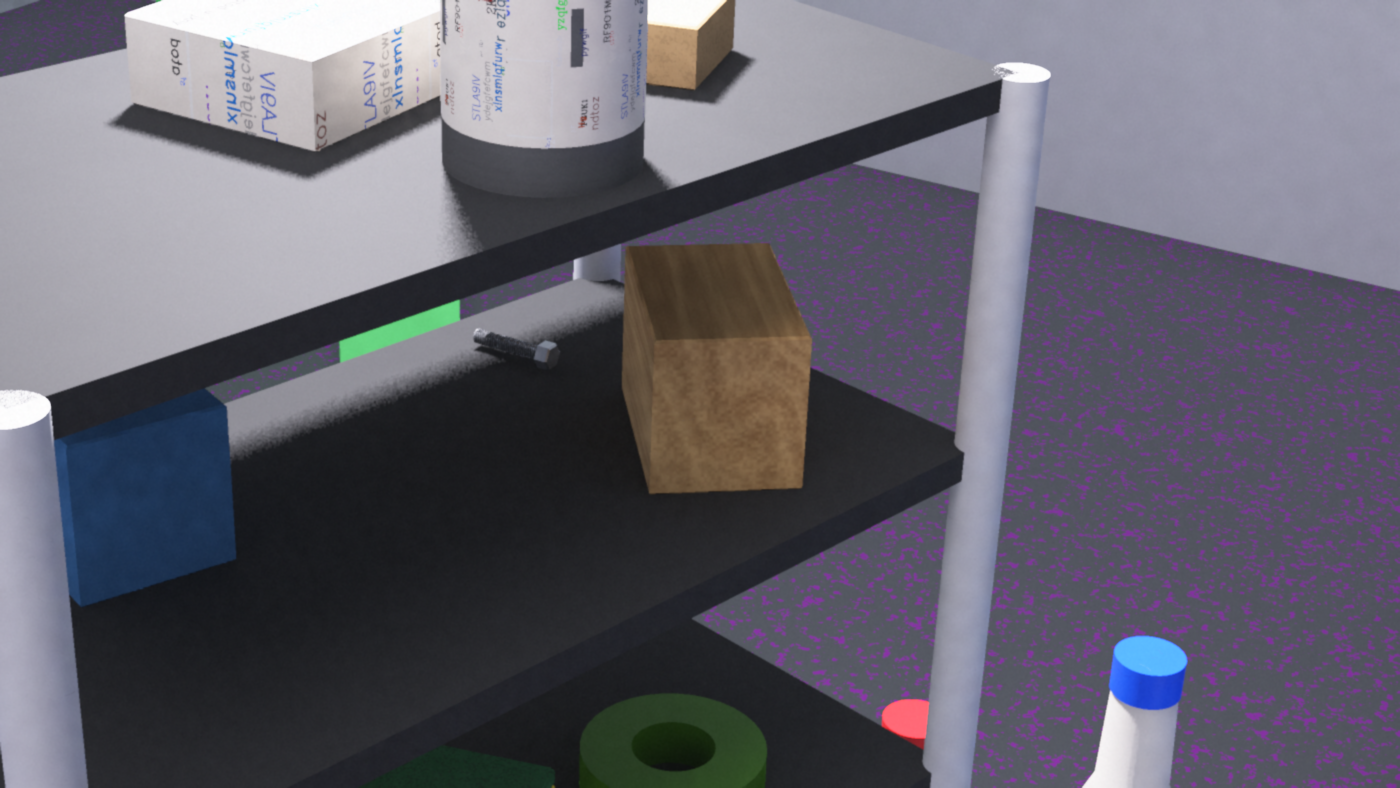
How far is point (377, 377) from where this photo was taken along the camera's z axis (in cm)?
86.2

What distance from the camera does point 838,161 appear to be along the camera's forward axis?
28.11 inches

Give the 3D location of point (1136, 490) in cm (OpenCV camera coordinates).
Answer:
(60.9, 13.5, 319.2)

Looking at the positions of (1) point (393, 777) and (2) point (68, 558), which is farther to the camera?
(1) point (393, 777)

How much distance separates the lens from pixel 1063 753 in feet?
8.60

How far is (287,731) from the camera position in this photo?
2.153ft

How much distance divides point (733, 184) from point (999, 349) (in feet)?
0.53

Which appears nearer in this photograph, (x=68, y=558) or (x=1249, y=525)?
(x=68, y=558)

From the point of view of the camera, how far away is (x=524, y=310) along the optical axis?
921 mm

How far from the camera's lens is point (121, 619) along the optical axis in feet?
2.31

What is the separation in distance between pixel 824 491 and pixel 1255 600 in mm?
2259

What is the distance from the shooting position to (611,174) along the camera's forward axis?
65.8 centimetres

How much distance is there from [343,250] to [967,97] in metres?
0.24

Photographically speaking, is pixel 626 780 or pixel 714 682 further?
pixel 714 682

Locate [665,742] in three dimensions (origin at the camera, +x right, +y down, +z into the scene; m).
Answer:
(-0.013, 0.135, 0.884)

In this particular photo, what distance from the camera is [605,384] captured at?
864 millimetres

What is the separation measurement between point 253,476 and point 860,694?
78.03 inches
